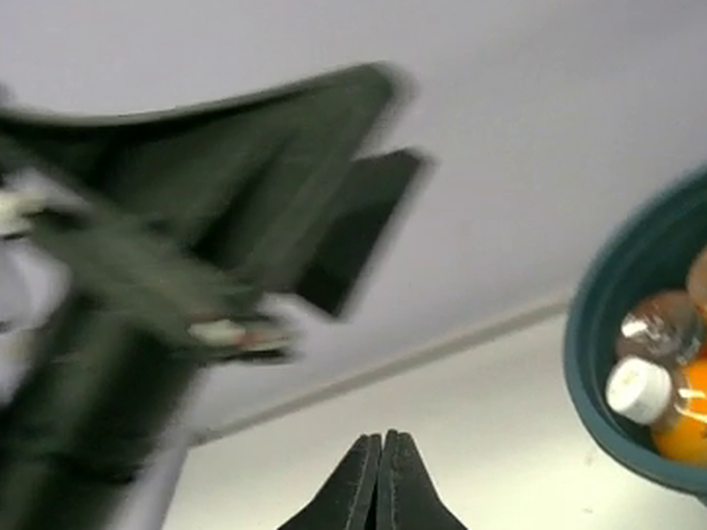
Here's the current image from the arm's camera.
Q1. What is the depth value of the spot at 223,193 (cm)?
A1. I'd estimate 21.6 centimetres.

Q2. How far off is the spot at 345,82 from whoever took this picture (cm)?
A2. The camera is 22.1 centimetres from the spot at 345,82.

Q3. please estimate depth for the spot at 380,468
Use cm.
A3. Estimated at 12.1 centimetres.

